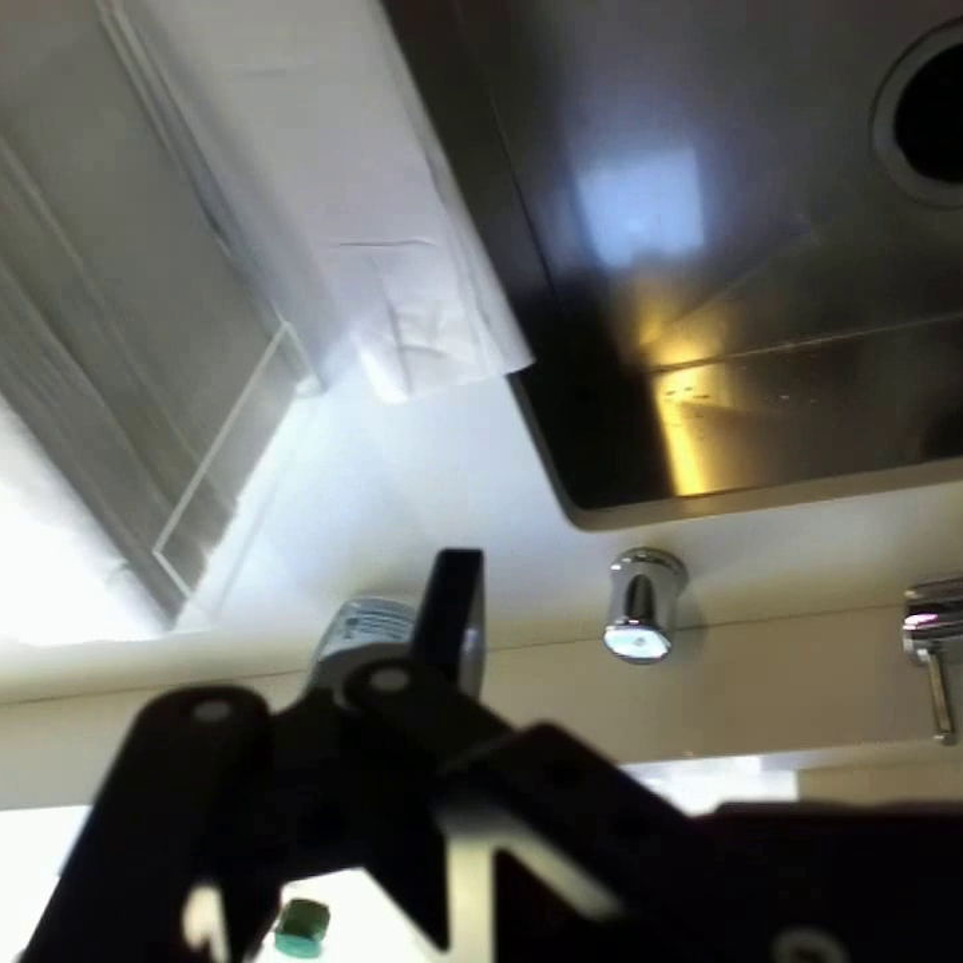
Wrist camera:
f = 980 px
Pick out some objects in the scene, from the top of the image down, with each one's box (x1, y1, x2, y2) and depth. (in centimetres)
1. white paper towel: [118, 0, 531, 401]; 44.6 cm
2. chrome faucet: [603, 547, 687, 663]; 60.4 cm

